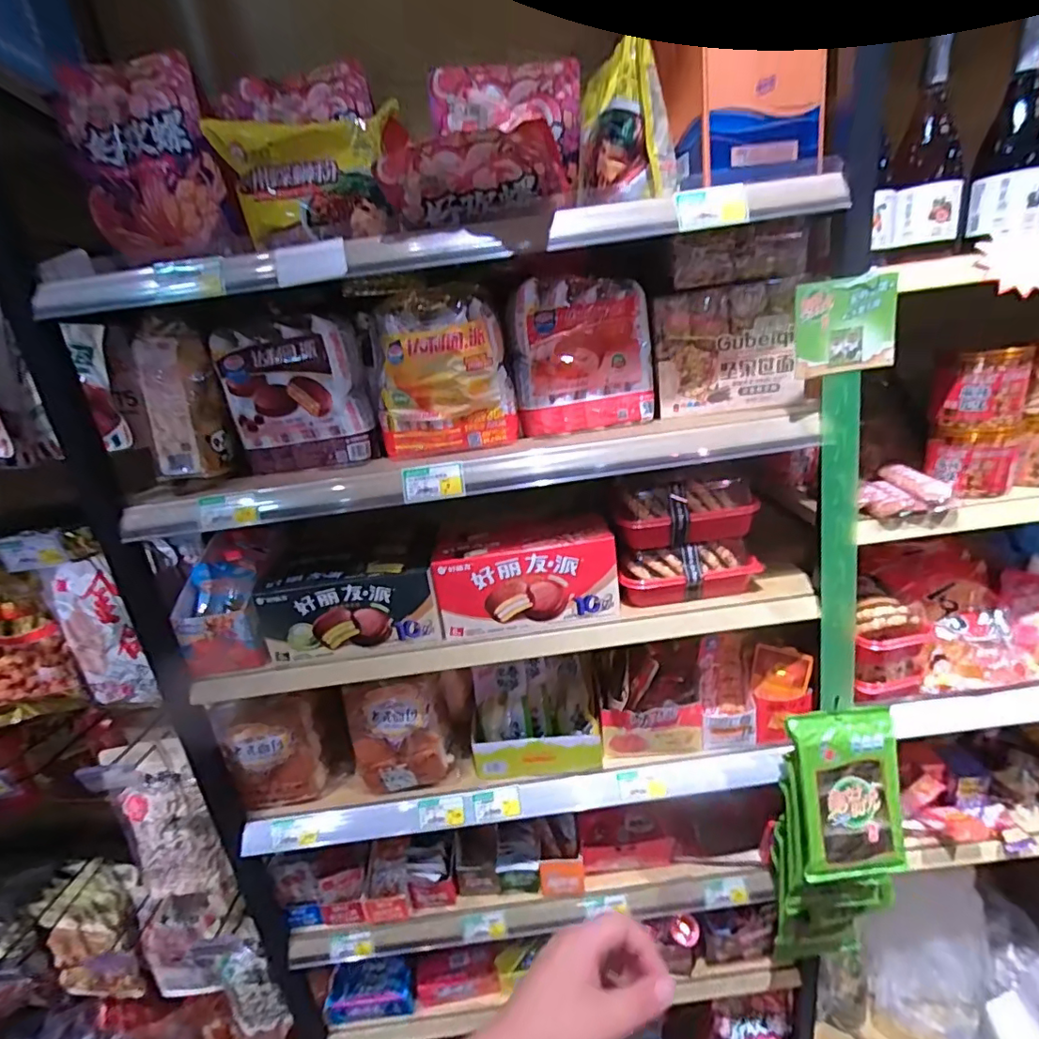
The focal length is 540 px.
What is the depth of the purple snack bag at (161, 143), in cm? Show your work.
Opposite edges: (114, 64), (182, 257)
Real size: about 25.8 cm
Apparent size = sqrt((182 - 114)^2 + (257 - 64)^2) = 205 px
Distance from the camera = focal length * real size / apparent size = 540 * 25.8 / 205 = 68.0 cm
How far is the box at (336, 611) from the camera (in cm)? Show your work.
Opposite edges: (257, 622), (434, 595)
Real size: about 26.4 cm
Apparent size = sqrt((434 - 257)^2 + (622 - 595)^2) = 179 px
Distance from the camera = focal length * real size / apparent size = 540 * 26.4 / 179 = 79.6 cm
